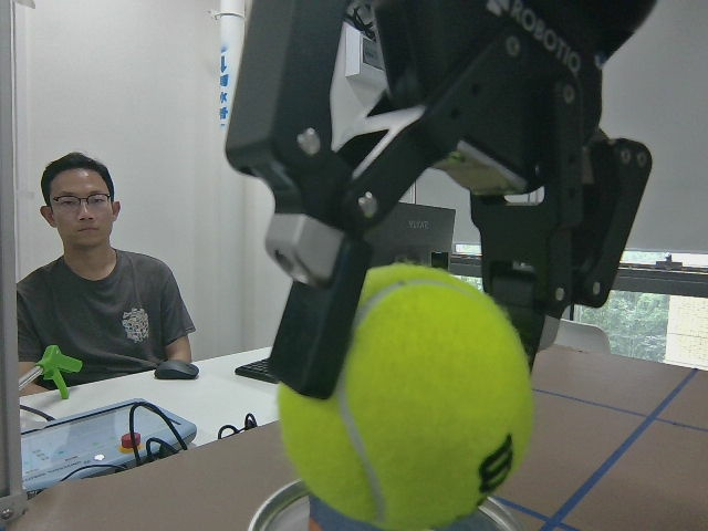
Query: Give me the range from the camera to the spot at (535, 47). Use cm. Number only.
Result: 14.3
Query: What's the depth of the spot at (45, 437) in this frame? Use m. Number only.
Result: 0.856
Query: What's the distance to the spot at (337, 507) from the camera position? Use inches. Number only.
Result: 5.1
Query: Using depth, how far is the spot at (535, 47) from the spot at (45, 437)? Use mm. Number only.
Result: 974
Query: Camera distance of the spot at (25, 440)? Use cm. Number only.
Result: 84.0
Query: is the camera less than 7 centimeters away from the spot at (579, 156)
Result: no
